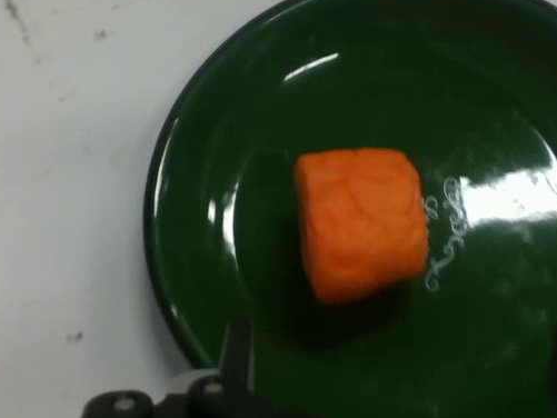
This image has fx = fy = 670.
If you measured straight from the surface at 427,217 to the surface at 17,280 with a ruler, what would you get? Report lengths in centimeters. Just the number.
19.7

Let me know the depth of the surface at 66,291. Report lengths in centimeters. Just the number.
32.2

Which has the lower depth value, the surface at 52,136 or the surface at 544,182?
surface at 544,182

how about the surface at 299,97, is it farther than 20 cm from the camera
Yes.

